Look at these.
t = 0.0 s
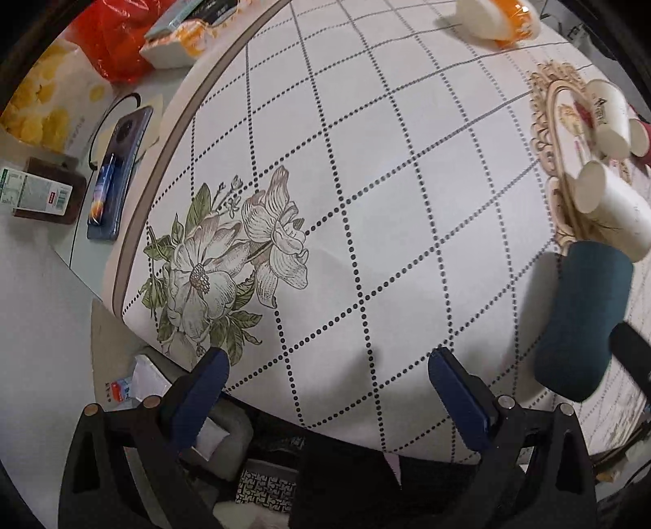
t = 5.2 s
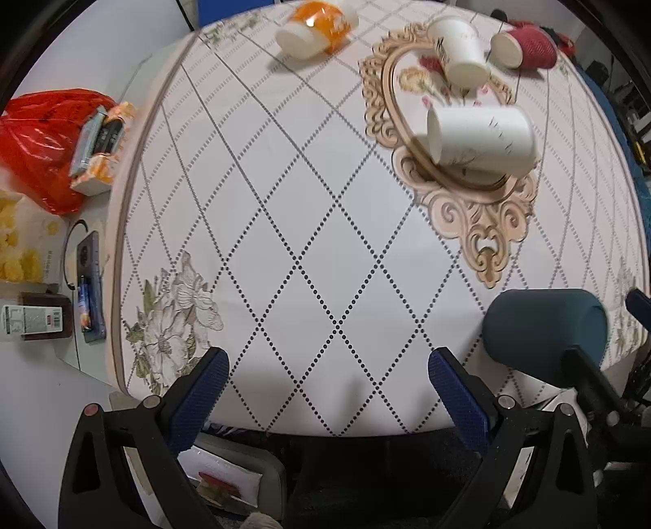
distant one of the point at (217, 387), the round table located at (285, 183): the round table located at (285, 183)
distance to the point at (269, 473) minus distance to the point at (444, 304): 11.0 inches
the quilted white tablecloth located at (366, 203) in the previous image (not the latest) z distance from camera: 6.3 inches
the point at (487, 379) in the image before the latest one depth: 5.9 inches
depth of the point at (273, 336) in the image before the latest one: 6.6 inches
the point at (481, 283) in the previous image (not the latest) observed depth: 5.9 inches
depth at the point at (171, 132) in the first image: 7.0 inches
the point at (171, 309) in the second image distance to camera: 8.7 inches
